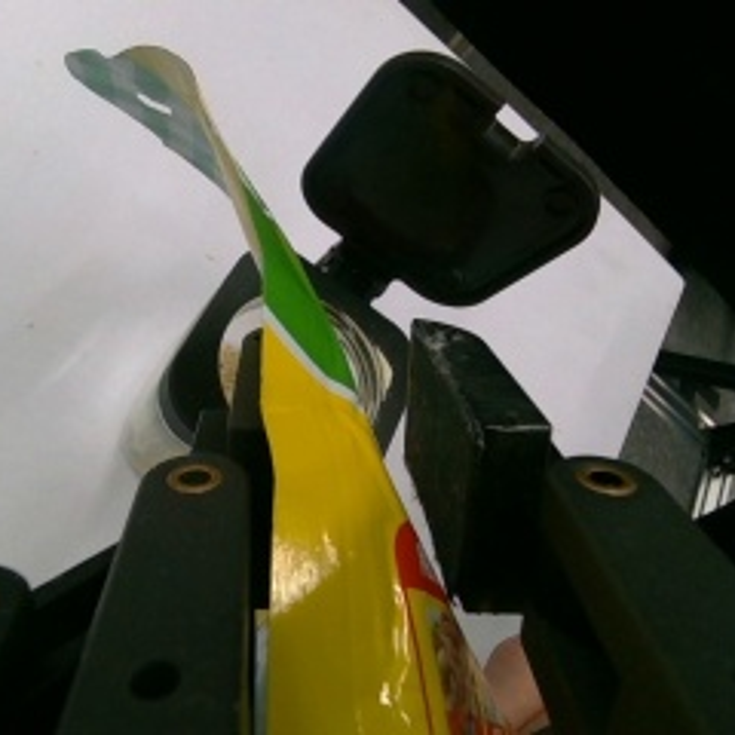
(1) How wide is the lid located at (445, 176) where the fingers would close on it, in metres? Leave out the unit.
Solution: 0.072
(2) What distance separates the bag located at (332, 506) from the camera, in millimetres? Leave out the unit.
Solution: 82
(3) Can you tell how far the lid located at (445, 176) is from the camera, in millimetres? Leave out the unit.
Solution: 186
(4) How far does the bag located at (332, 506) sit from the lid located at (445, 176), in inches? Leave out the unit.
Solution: 5.2
